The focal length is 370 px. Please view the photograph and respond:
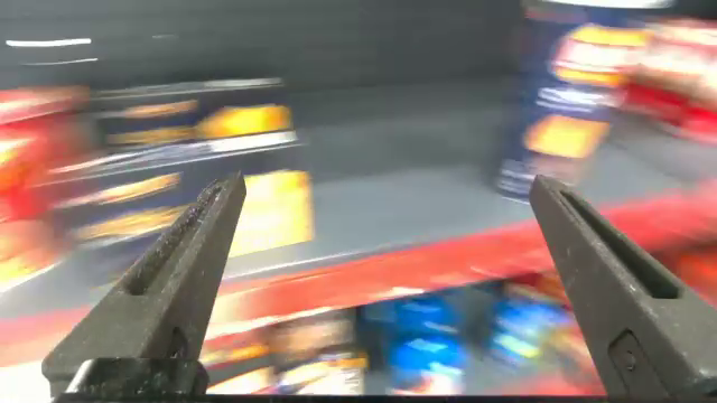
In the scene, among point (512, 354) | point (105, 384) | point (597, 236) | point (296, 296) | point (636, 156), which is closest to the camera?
point (105, 384)

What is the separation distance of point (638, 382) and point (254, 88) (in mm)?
423

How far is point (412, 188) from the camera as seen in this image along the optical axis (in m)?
0.408

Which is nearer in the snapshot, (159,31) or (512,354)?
(159,31)

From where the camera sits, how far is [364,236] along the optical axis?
0.357 m

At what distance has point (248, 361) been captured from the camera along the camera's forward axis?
52.4 cm

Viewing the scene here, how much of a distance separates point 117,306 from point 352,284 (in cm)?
28.7

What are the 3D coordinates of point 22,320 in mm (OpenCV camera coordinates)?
(-288, 99, 311)

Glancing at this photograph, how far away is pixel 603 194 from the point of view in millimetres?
411

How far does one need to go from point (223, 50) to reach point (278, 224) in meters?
0.258

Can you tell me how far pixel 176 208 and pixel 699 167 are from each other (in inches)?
24.06

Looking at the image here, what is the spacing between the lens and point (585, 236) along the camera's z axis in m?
0.091

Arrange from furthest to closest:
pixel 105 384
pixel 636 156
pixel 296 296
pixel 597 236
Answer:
pixel 636 156, pixel 296 296, pixel 597 236, pixel 105 384

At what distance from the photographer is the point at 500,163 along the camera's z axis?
1.470ft

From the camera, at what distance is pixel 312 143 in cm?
45.6

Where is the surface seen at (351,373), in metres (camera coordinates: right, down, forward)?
(-0.009, 0.234, 0.509)

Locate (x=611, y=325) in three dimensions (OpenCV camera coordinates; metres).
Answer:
(0.056, 0.027, 0.080)

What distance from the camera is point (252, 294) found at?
1.082ft

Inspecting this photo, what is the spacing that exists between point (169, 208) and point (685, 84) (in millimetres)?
724

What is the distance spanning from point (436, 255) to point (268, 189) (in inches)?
6.78

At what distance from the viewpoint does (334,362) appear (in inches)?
20.24

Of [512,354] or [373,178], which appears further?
[512,354]

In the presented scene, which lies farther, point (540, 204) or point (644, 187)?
point (644, 187)
